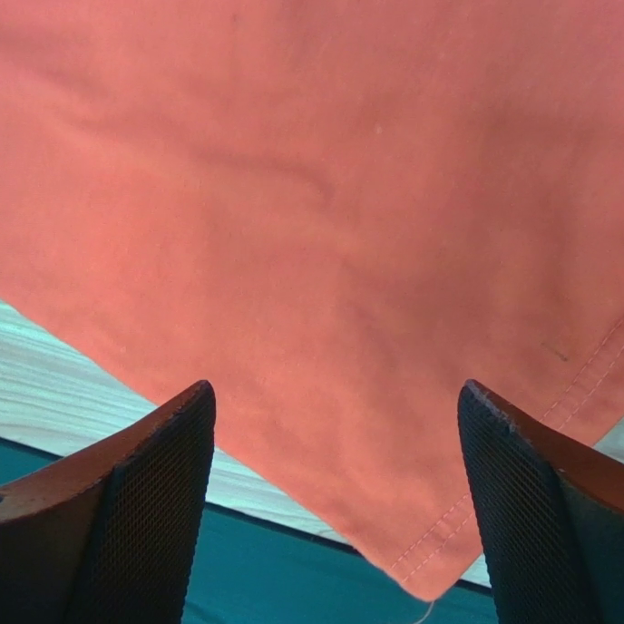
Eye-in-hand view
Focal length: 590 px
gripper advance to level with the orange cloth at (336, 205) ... 0.067 metres
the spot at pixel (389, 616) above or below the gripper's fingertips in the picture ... below
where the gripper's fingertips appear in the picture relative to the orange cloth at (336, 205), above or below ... below
